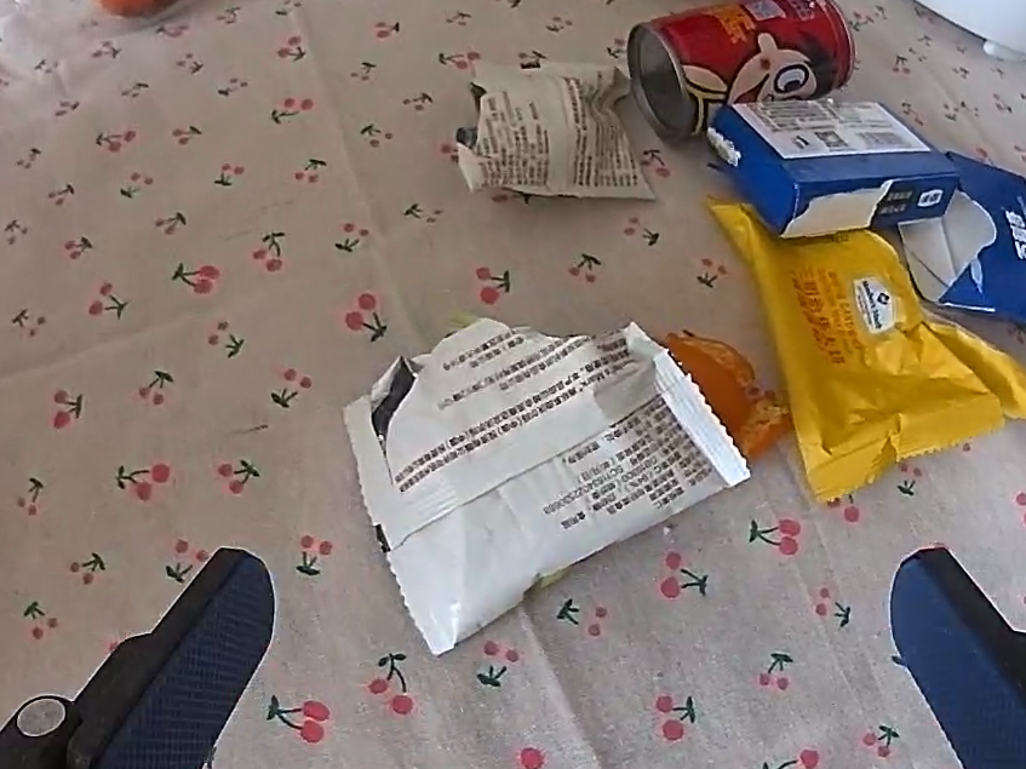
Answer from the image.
To push the blue carton located at column 821, row 167 off the nearer of the photo's left and right edges, which side of it do I poke, right or left?
A) right
B) left
B

Which way should the wrist shift in the image, left or right, to go from hovering above the yellow packet located at column 882, row 385 to hovering above the torn white snack wrapper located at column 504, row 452?
A) left
B) right
A

Which side edge of the image is the blue carton located at column 821, row 167 close to, left or right?
A) right
B) left
A

